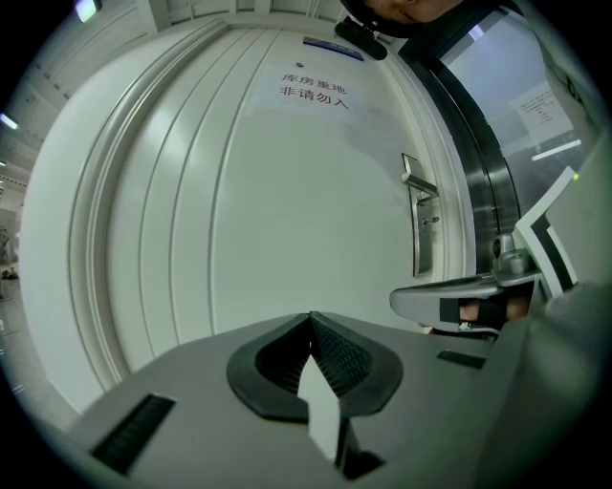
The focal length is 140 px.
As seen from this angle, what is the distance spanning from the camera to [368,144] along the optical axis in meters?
0.295

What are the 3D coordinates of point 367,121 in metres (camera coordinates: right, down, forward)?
(0.164, -0.329, 0.301)

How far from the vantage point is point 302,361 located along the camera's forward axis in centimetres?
9.1

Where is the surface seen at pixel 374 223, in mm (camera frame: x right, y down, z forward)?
(141, -42, 282)

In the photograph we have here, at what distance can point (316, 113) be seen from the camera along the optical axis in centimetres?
27.0

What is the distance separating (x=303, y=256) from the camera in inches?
9.69

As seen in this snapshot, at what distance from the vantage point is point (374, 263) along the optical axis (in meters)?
0.277

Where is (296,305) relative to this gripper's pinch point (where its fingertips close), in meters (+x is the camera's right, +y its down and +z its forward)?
(-0.024, 0.052, 0.128)

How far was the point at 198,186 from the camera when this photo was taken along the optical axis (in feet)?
0.698

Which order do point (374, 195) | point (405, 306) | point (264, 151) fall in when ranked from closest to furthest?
1. point (405, 306)
2. point (264, 151)
3. point (374, 195)

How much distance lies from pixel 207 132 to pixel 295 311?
39.3 cm

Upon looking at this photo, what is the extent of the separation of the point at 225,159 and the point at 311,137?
7.03 inches

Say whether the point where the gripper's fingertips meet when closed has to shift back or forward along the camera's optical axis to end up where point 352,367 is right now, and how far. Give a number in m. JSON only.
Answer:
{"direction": "back", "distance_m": 0.049}

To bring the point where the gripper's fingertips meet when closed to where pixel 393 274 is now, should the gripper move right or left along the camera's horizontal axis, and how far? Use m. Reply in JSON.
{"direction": "right", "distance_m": 0.183}

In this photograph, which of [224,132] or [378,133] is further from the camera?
[378,133]

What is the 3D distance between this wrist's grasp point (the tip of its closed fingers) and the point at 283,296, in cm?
13.8

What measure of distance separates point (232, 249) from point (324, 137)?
0.294 metres

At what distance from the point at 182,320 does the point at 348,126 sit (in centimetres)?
54.0

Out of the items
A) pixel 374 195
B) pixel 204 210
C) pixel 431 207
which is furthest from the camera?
pixel 431 207

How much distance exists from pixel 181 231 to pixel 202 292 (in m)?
0.111

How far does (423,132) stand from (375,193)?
13.15 inches

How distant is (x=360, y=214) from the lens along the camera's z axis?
0.904ft

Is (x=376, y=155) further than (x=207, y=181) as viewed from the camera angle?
Yes

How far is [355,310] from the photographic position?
261 millimetres

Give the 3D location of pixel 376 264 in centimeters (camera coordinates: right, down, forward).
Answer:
(14.3, 4.1, 27.7)

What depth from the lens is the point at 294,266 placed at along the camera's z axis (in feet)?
0.792

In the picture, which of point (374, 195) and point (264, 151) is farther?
point (374, 195)
